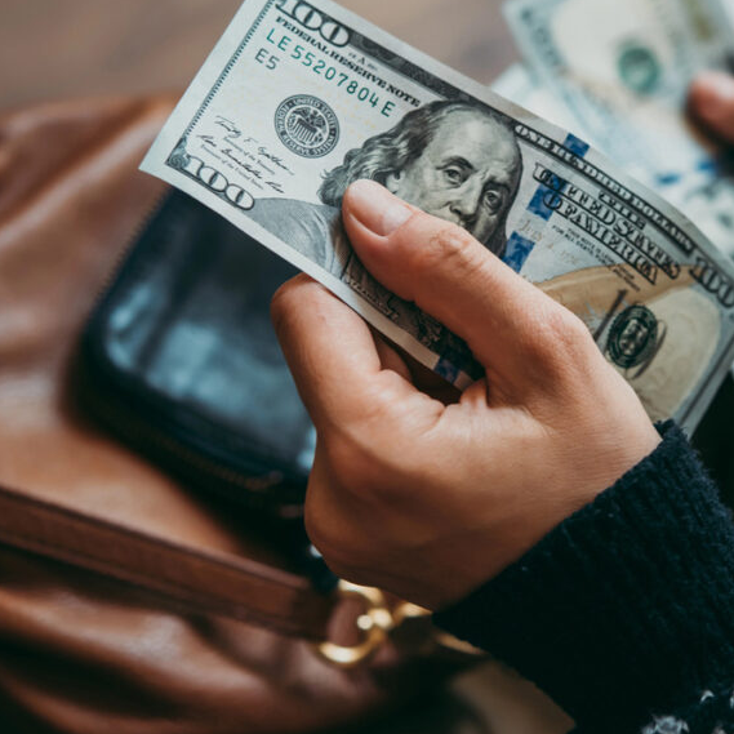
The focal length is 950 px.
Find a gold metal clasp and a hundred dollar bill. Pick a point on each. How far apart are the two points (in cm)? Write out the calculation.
Gold metal clasp: at (369, 624), depth ≈ 26.0 cm
Hundred dollar bill: at (459, 172), depth ≈ 24.0 cm
Gap across the image ≈ 12.3 cm
Depth gap = 26.0 − 24.0 = 2.0 cm
Total distance = √(gap across the image² + depth gap²) = √(12.3² + 2.0²) = 12.5 cm
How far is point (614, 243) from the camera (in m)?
0.25
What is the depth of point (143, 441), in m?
0.27
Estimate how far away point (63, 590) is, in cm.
25.4
